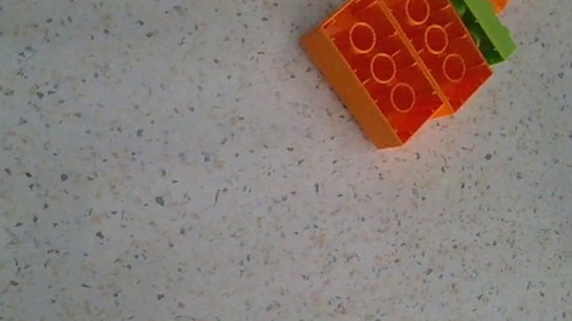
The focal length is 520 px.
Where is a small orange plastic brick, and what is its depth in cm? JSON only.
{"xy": [366, 59], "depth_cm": 22.1}
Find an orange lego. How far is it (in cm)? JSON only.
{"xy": [417, 1], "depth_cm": 23.0}
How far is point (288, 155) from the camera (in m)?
0.233
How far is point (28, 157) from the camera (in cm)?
19.6
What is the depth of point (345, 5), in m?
0.214
